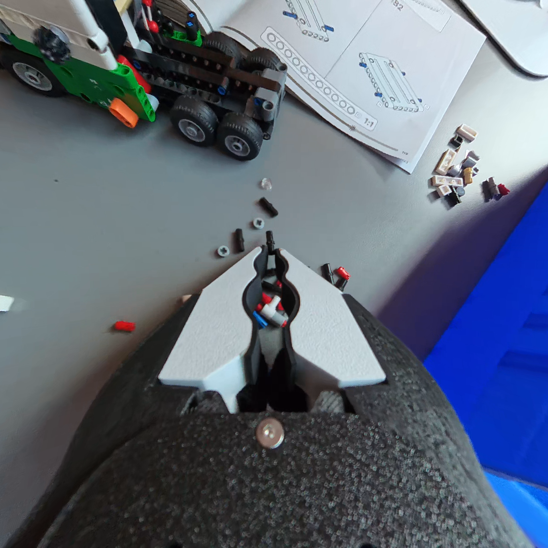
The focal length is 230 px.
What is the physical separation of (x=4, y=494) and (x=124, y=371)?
0.480 ft

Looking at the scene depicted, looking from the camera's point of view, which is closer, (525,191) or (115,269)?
(115,269)

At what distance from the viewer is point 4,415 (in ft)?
0.425

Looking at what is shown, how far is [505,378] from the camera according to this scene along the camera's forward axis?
10.2 centimetres

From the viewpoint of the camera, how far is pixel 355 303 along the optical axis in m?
0.090

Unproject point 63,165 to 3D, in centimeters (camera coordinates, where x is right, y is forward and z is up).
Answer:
(-14.5, 15.9, 7.5)

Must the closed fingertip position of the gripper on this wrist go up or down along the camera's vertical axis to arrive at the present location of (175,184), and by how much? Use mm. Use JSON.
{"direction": "up", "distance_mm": 49}

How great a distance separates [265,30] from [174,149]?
0.116 m

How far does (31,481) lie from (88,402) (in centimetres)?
4.5

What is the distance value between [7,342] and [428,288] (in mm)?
276

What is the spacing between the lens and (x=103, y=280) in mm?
148

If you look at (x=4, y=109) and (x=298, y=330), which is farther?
(x=4, y=109)

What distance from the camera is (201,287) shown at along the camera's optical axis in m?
0.154

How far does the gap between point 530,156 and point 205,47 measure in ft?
0.923

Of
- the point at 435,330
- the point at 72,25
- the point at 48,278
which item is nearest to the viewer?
the point at 72,25

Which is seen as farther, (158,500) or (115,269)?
(115,269)

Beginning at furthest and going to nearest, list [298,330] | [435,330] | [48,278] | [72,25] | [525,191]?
[525,191] > [435,330] > [48,278] > [72,25] > [298,330]

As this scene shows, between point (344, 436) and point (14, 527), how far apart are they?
194mm

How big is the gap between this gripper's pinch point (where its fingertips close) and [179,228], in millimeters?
68

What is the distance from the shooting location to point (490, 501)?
0.043m

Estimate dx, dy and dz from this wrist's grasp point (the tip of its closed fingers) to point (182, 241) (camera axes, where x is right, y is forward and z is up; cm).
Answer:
(-6.2, 0.6, 0.7)

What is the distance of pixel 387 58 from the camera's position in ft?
0.656

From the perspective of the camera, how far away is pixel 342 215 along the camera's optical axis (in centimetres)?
17.5

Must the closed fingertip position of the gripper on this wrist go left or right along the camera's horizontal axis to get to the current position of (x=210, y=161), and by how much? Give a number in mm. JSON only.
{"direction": "left", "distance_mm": 47}

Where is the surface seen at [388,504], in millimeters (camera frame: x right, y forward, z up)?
(20, 40, -40)

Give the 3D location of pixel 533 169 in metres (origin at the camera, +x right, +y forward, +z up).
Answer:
(0.227, 0.201, 0.091)

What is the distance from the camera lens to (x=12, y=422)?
12.9 centimetres
